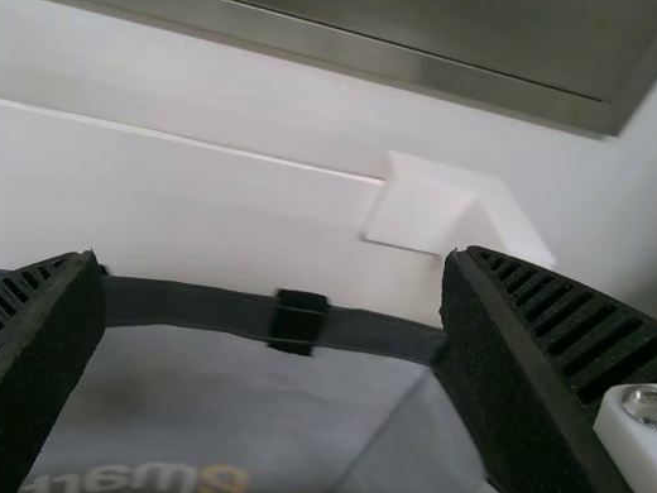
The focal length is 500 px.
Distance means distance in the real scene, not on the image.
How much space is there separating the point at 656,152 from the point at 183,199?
551 millimetres

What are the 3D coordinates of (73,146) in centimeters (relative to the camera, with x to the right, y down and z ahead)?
(-17.2, -6.8, 32.5)

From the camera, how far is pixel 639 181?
24.43 inches

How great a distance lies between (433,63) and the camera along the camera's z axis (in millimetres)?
467

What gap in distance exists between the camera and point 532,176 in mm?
590

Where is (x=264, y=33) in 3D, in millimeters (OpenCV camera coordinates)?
(-57, -191, 436)

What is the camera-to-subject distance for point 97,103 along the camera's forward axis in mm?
463

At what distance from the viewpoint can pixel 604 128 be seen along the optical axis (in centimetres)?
53.2

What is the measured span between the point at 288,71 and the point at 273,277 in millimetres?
199

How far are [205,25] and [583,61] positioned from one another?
358mm

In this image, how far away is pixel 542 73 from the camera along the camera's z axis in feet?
1.586

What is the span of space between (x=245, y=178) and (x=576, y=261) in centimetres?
53.8

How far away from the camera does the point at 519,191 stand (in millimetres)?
606

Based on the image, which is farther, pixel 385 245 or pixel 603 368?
pixel 385 245

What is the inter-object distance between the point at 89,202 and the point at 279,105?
214mm

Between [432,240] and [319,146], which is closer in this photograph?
[432,240]

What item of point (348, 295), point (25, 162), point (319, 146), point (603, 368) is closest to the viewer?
point (603, 368)

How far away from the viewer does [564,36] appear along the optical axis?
458 millimetres

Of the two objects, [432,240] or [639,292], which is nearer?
[432,240]

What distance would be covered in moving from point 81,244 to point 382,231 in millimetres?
237

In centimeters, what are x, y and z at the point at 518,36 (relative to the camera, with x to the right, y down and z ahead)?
(17.5, -19.4, 45.5)

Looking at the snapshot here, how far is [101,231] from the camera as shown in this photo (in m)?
0.374

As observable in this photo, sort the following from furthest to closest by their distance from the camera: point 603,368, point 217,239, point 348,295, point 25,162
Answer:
point 348,295 > point 217,239 > point 25,162 > point 603,368
